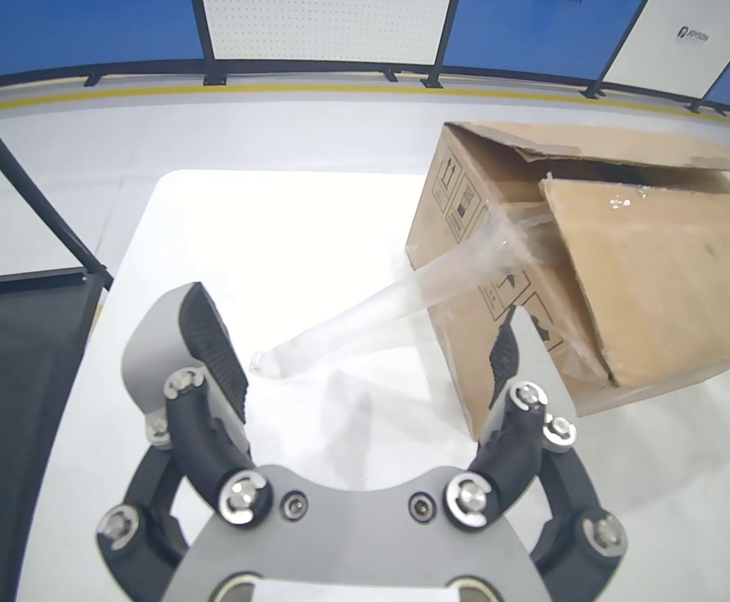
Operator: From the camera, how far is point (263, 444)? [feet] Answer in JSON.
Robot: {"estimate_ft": 0.8}
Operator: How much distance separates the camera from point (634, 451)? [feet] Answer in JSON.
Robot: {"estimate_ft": 0.9}
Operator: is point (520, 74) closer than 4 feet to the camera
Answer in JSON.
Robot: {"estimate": false}
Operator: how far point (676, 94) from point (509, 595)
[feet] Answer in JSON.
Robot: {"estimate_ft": 12.7}
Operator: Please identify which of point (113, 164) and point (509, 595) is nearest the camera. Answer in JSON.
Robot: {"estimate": "point (509, 595)"}
